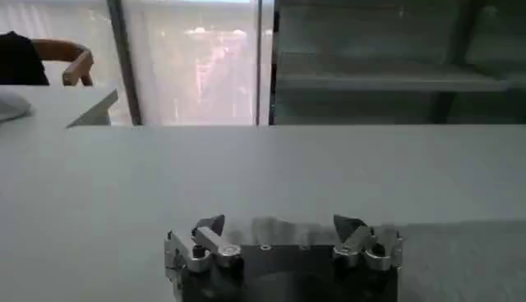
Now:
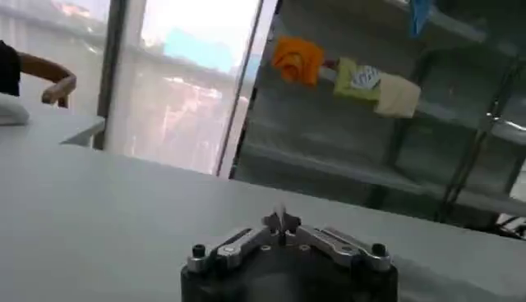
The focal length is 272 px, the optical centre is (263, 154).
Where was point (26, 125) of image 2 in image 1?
[28, 115]
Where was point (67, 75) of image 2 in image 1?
[81, 50]
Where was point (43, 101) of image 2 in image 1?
[64, 84]
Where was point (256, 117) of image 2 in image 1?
[284, 45]
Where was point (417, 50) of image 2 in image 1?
out of view
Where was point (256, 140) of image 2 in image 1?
[290, 71]
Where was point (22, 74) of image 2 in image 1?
[43, 61]
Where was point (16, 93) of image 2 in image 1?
[42, 82]
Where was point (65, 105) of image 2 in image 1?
[89, 83]
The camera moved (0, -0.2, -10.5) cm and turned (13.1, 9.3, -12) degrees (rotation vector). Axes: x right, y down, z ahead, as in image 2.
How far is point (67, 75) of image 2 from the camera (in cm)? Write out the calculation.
Same point in image 1: (81, 50)
Lens distortion: small
Corrected for the turn = (81, 50) rotated by (-13.1, -9.3, 12) degrees = (49, 67)
Disparity in x = 49 − 67 = -18 px
Pixels from centre = 49 − 263 = -214 px
Depth = (focal length × move right − pixels from centre × move ahead) ÷ disparity = (272 × 0 − (-214) × (-10.5)) ÷ (-18) = (0 − 2247) ÷ (-18) = -2247 ÷ (-18) = 124.8 cm
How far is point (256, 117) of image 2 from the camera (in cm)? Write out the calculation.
Same point in image 1: (284, 45)
Lens distortion: small
Corrected for the turn = (284, 45) rotated by (-13.1, -9.3, 12) degrees = (255, 114)
Disparity in y = 114 − 117 = -3 px, too small to triangulate
Depth by eye ≈ 143.9 cm
